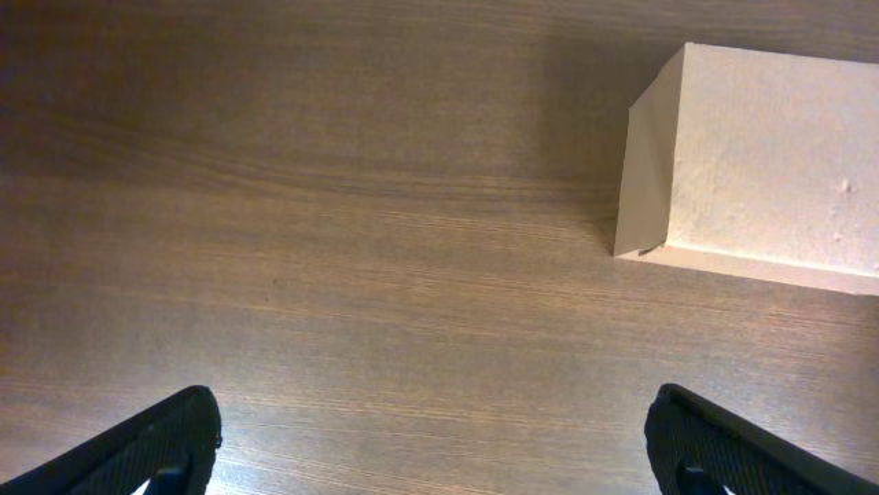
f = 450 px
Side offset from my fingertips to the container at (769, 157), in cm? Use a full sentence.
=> The left-right offset of the container at (769, 157) with respect to the end effector is 20.4 cm to the right.
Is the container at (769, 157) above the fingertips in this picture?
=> Yes.
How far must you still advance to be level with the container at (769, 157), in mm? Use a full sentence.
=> Along where the gripper points, the separation between its tips and the container at (769, 157) is 201 mm.
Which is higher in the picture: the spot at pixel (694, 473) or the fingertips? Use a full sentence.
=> In the picture, the fingertips appear higher than the spot at pixel (694, 473).
